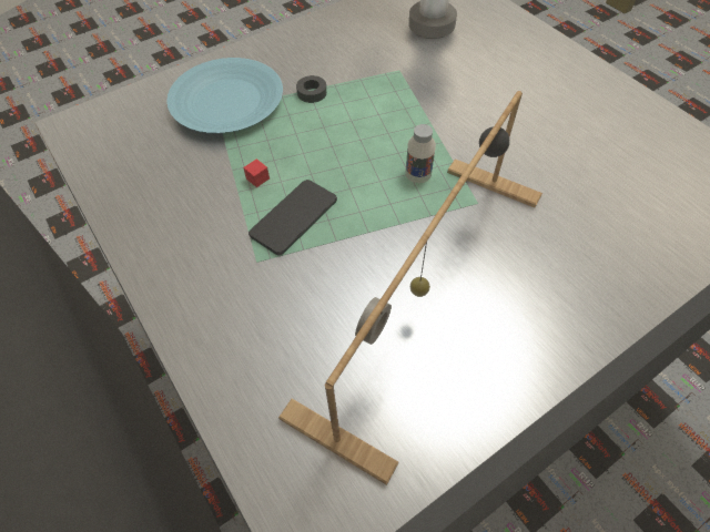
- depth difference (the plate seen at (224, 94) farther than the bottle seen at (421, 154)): 0.190 meters
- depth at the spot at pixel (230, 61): 1.101 meters
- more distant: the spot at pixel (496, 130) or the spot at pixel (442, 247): the spot at pixel (442, 247)
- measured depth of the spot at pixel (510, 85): 1.074 meters
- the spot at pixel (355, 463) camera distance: 0.663 meters
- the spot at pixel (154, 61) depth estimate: 2.397 meters
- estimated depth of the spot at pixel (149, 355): 1.602 meters
